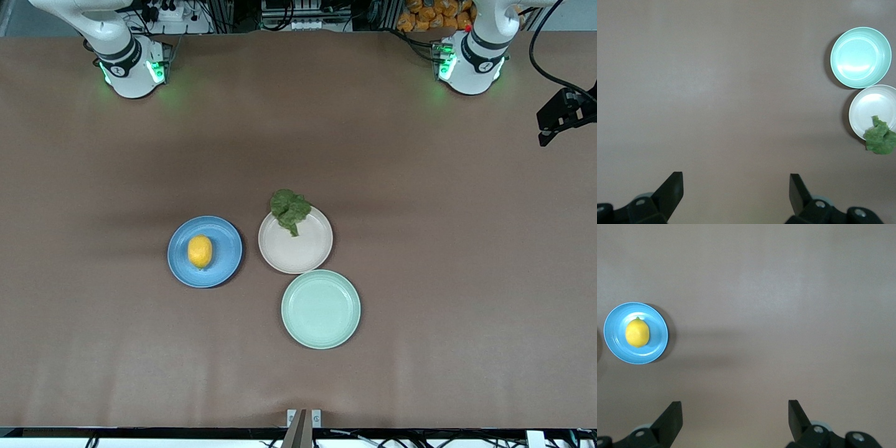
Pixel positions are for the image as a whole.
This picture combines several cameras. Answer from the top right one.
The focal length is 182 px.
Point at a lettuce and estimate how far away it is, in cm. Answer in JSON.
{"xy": [879, 138], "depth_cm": 61.5}
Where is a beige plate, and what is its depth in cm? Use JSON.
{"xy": [872, 105], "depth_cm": 62.6}
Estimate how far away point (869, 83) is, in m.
0.604
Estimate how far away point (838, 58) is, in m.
0.611
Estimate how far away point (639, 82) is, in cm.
64.7
